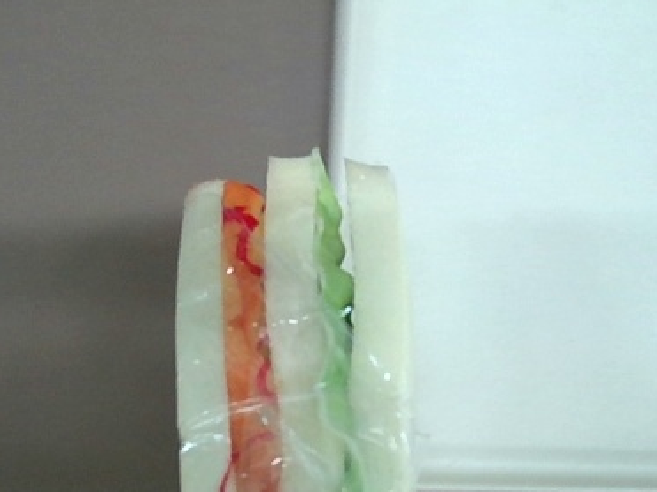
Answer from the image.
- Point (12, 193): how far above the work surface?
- about 0 millimetres
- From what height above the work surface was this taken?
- about 309 millimetres
